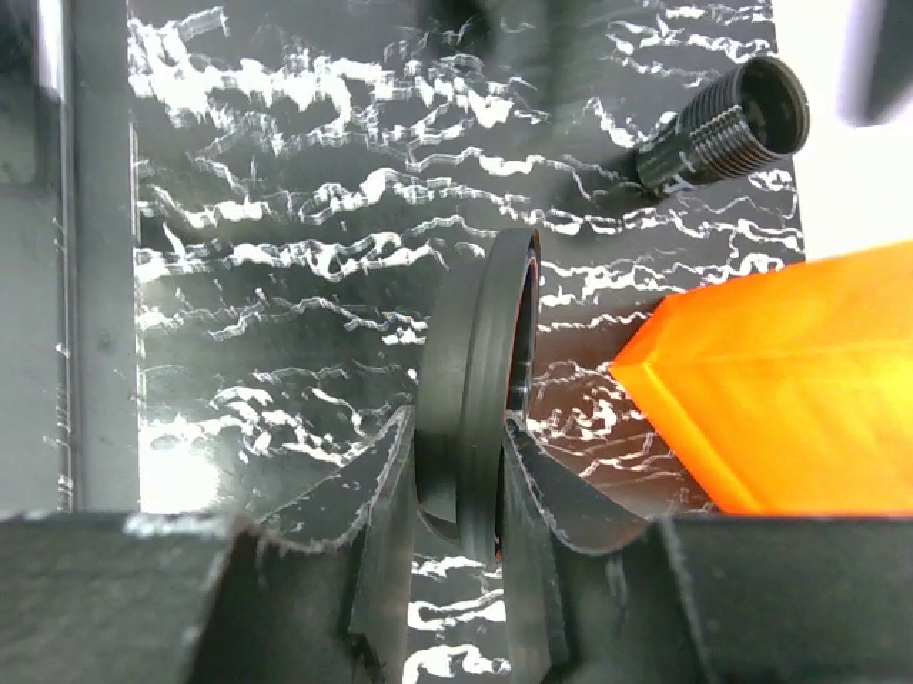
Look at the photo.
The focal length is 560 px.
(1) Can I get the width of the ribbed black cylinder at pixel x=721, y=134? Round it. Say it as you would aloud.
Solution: three inches
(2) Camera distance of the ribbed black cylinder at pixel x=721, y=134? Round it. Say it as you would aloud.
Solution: eighteen inches
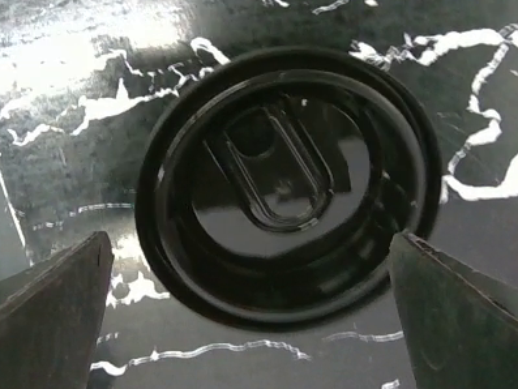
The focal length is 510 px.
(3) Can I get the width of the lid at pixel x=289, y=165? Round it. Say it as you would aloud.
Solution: four inches
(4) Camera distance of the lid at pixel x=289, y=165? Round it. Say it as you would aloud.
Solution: seven inches
